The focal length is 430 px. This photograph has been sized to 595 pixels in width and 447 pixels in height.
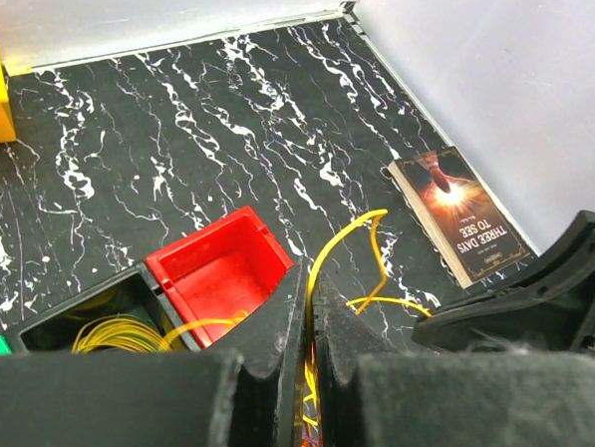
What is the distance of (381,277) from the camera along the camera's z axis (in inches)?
21.87

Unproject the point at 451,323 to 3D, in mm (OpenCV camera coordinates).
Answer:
(90, 58, 247)

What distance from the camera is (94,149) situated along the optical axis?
1.748 ft

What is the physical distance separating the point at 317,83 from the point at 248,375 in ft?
2.295

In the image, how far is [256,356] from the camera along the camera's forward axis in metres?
0.074

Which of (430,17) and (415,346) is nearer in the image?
(415,346)

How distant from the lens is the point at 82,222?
0.486 meters

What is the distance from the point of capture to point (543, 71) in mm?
591

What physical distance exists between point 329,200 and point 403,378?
0.563 metres

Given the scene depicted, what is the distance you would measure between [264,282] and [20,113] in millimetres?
359

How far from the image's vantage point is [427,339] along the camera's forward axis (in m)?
0.259

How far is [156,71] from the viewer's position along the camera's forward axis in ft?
2.025

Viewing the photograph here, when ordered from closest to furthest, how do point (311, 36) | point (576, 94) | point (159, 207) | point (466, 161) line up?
point (159, 207) < point (576, 94) < point (466, 161) < point (311, 36)

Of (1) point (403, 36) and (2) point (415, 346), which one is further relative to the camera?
(1) point (403, 36)

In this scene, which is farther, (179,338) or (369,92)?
(369,92)

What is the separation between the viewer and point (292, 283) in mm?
123

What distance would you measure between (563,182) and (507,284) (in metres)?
0.478

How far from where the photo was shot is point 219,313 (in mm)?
467

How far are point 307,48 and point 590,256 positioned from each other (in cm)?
63.0

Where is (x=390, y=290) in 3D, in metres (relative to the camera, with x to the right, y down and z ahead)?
(0.120, 0.087, 0.550)

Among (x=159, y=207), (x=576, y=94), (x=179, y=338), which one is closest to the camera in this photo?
(x=179, y=338)

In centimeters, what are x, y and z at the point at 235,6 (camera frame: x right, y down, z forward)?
(-9.7, -34.2, 68.2)

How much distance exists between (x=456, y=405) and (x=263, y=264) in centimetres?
45.0
